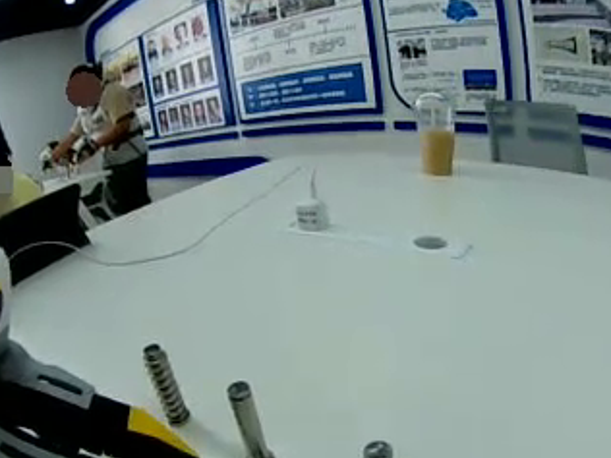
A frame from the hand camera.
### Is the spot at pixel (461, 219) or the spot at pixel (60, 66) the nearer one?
spot at pixel (461, 219)

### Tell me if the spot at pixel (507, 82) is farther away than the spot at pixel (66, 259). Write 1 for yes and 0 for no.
1

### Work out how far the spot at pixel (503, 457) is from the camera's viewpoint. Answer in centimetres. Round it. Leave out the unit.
18

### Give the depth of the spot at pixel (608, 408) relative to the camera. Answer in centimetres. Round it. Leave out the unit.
19

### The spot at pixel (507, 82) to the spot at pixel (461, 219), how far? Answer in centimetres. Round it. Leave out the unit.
166

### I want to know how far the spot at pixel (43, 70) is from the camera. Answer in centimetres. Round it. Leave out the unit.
382

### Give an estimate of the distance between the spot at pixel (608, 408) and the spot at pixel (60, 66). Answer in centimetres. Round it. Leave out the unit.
535

